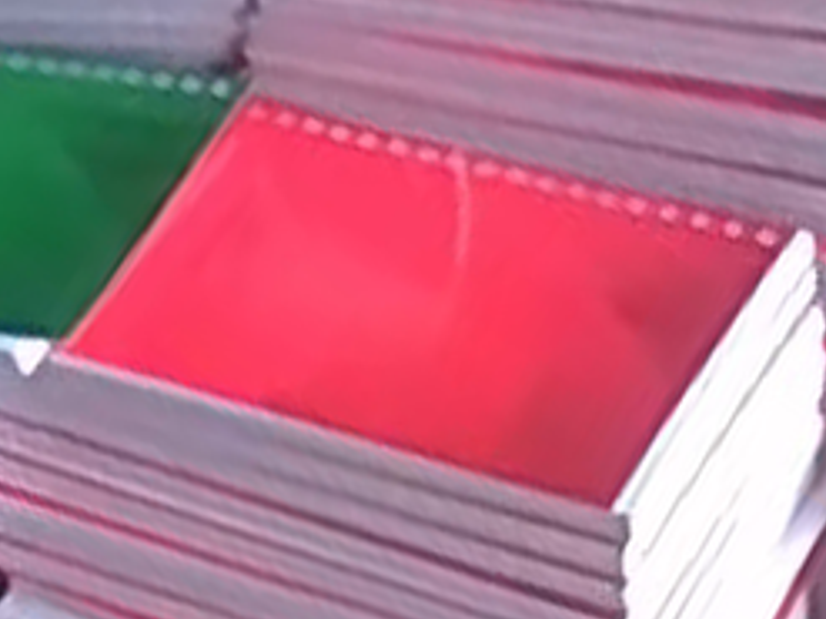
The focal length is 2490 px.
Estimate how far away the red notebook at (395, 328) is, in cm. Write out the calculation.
Edge pixels: (70, 352), (808, 245)
Physical size: about 12.9 cm
Apparent size = sqrt((808 - 70)^2 + (352 - 245)^2) = 746 px
Depth = focal length * physical size / apparent size = 2490 * 12.9 / 746 = 43.1 cm
